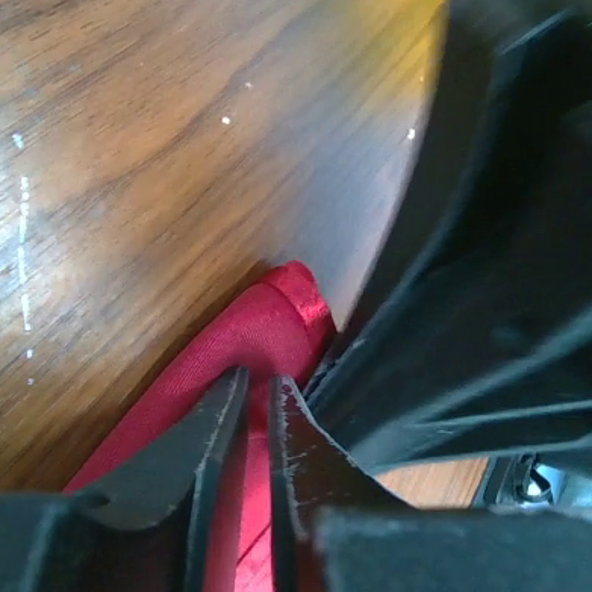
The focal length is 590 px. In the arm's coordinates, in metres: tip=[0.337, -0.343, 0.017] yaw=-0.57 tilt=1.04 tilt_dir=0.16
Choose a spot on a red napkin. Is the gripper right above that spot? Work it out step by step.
Red napkin: at (276, 330)
Where the gripper would land: (255, 383)
Gap right in the image: about 0.004 m
Gap up in the image: about 0.014 m
Image right, in the arm's axes = (cos(yaw), sin(yaw)) = (cos(-0.57), sin(-0.57)) = (0.842, -0.540)
Image up, in the arm's axes = (-sin(yaw), cos(yaw)) = (0.540, 0.842)
Move = gap right * image right + gap up * image up = 0.004 * (0.842, -0.540) + 0.014 * (0.540, 0.842) = (0.011, 0.010) m
New position = tip + move = (0.337, -0.343) + (0.011, 0.010) = (0.348, -0.333) m
Distance to move = sqrt(0.011^2 + 0.010^2) = 0.015 m
Lined up (within 0.02 m)? 0.015 < 0.02, so yes
